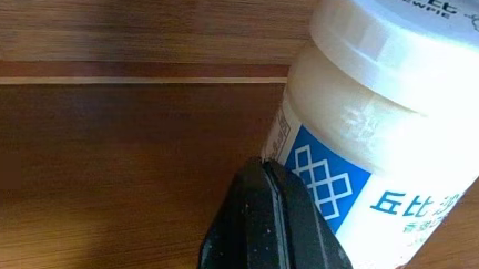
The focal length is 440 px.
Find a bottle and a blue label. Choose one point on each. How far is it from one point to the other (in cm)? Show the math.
Bottle: at (413, 78), depth ≈ 8.4 cm
Blue label: at (336, 180), depth ≈ 9.5 cm
Difference in the image plane ≈ 2.4 cm
Depth difference = 9.5 - 8.4 = 1.1 cm
Straight-line distance = √(difference in the image plane² + depth difference²) = √(2.4² + 1.1²) = 2.6 cm
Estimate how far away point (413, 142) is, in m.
0.092
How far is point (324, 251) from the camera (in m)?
0.076
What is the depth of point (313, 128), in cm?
9.7
